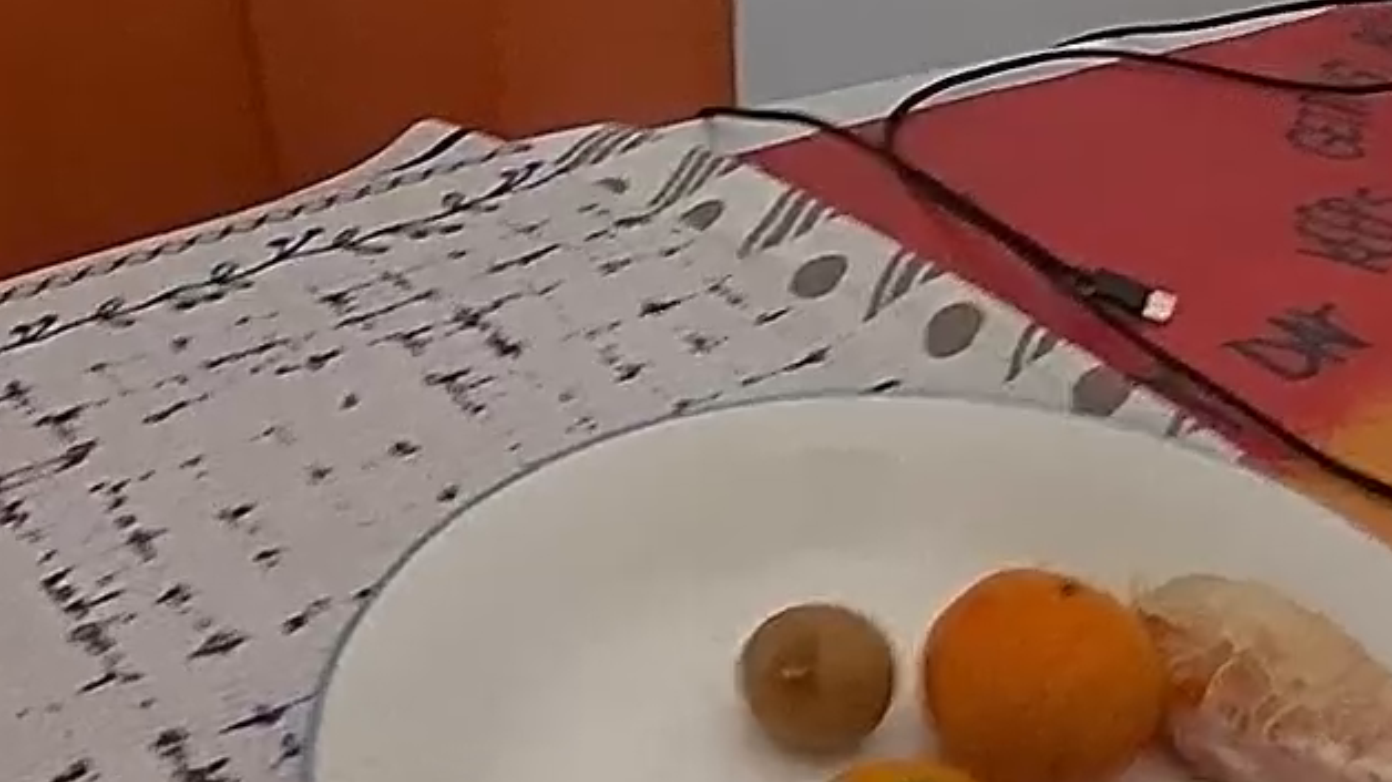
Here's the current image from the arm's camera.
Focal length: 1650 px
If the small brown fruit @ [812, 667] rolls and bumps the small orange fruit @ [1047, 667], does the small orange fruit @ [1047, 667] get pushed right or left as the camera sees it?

Right.

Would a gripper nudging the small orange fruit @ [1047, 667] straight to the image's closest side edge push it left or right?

Right.

